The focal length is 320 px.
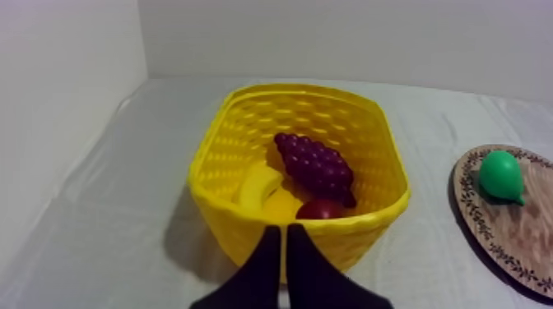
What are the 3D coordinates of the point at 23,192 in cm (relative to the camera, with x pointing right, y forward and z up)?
(-34.2, 32.8, -4.8)

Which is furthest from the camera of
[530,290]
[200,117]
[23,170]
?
[200,117]

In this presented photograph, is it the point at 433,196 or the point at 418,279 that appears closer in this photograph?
the point at 418,279

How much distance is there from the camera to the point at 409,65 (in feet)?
2.08

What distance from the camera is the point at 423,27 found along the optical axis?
22.78 inches

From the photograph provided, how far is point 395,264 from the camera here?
0.31 metres

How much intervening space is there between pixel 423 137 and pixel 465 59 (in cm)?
28.4

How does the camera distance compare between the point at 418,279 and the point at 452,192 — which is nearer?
the point at 418,279

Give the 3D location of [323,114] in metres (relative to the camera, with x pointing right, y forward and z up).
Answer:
(0.062, 0.408, 0.056)

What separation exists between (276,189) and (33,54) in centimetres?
38.5

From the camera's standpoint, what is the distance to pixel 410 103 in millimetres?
585

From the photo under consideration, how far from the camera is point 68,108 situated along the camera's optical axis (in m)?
0.42

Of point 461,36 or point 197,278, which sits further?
point 461,36

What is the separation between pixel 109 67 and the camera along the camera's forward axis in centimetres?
53.4

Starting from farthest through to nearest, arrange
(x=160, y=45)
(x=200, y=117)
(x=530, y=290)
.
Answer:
(x=160, y=45) → (x=200, y=117) → (x=530, y=290)

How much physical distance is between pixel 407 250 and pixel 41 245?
1.491ft

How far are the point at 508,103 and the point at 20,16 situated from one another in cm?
94.4

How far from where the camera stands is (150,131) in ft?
1.73

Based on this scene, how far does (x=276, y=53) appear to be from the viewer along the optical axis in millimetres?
655

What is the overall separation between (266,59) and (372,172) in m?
0.42

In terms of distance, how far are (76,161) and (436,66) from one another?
0.74m

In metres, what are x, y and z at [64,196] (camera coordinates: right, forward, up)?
(-0.317, 0.398, -0.058)

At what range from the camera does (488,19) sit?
21.10 inches
